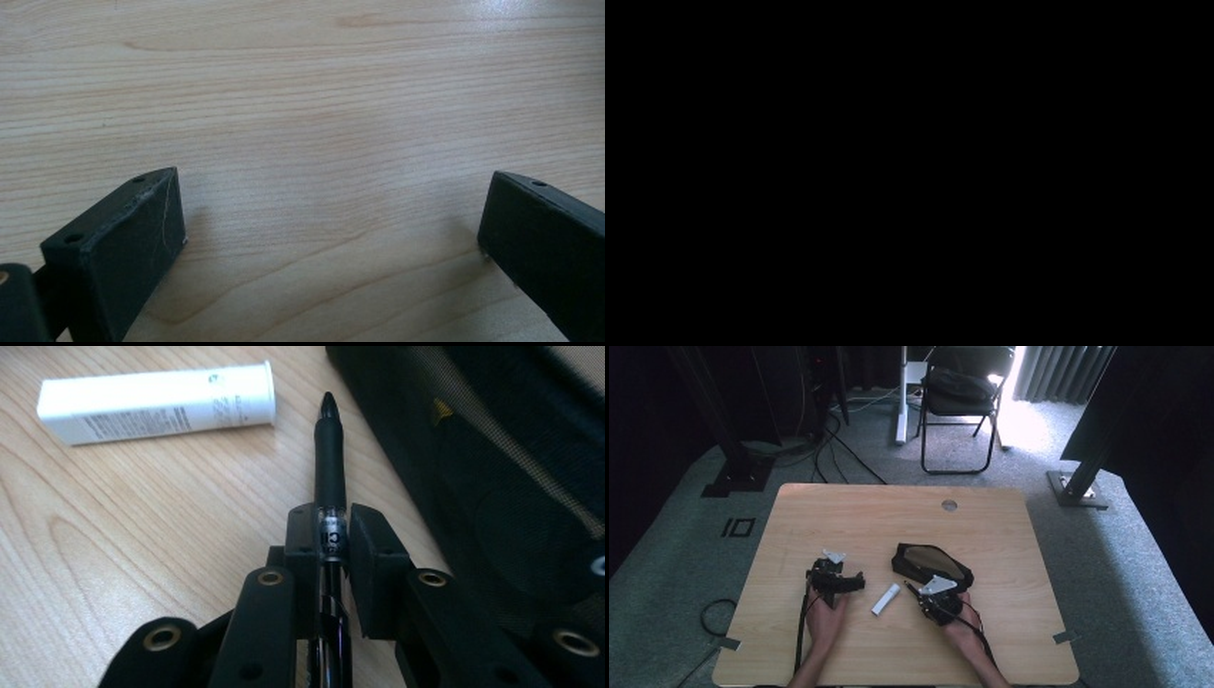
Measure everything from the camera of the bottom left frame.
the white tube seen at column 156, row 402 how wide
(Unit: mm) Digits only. 26
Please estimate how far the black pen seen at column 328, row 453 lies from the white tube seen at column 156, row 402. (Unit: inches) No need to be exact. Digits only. 3
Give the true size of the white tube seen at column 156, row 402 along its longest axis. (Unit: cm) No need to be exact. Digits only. 9
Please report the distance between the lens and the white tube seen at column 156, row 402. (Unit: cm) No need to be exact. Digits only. 12
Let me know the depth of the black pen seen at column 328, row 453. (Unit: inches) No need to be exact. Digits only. 4
